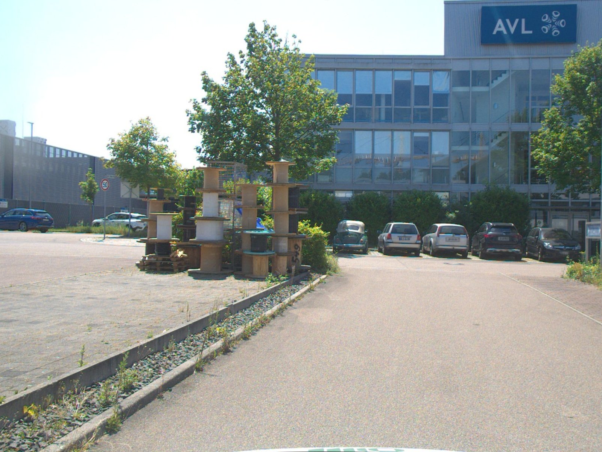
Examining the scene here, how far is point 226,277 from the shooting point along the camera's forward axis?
590 inches

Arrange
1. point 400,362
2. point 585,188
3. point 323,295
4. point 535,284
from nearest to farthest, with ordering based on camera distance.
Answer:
point 400,362 < point 323,295 < point 535,284 < point 585,188

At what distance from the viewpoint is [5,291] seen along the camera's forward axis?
37.8 ft

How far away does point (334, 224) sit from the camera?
33888 mm

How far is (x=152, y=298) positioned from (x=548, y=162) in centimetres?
2318

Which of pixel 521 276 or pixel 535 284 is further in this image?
pixel 521 276

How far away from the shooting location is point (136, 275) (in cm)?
1489

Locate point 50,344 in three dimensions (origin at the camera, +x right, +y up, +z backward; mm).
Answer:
(-2751, -1235, -6800)

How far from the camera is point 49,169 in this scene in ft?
232

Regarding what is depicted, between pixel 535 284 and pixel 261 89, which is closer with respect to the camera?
pixel 535 284

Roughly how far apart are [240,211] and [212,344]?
955cm

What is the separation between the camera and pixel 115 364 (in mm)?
5741

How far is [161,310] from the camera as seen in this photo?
9.42m

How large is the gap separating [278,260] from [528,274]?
28.8ft

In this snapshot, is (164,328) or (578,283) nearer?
(164,328)

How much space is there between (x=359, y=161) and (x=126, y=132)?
14.3 metres

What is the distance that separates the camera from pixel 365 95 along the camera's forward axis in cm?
4340

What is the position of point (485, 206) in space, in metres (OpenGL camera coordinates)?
(10.18, 1.00, -33.11)

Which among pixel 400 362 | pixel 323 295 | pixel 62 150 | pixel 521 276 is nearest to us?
pixel 400 362

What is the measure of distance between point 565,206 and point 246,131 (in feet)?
64.0

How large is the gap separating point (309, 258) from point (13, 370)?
41.4 ft

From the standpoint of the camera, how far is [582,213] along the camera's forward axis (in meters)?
36.3

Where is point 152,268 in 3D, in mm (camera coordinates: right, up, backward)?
(-3968, -1089, -16430)
